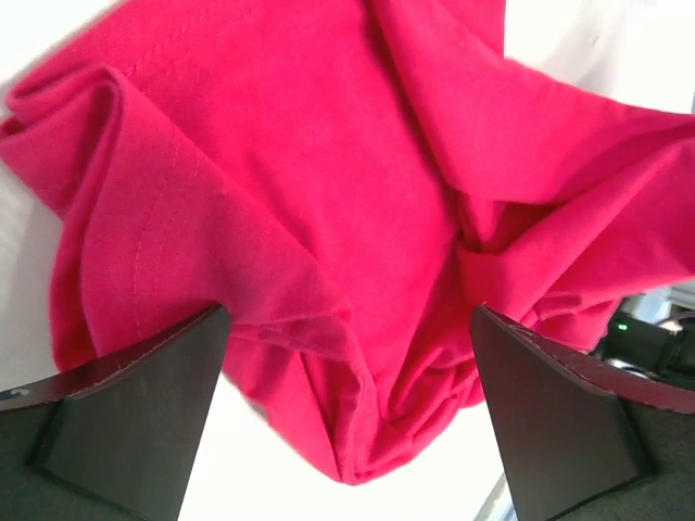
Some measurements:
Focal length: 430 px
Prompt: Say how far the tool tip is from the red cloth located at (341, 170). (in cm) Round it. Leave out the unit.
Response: 6

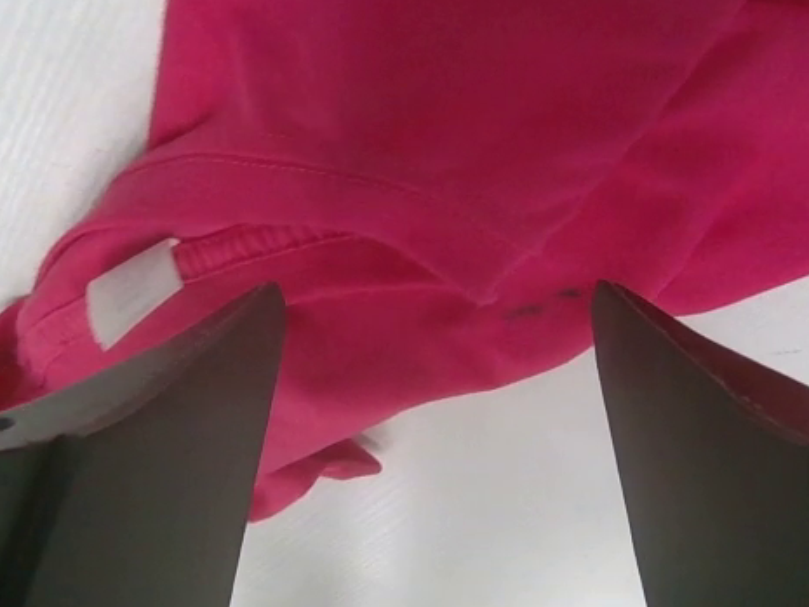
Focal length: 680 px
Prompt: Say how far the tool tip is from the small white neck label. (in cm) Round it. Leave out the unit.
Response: 9

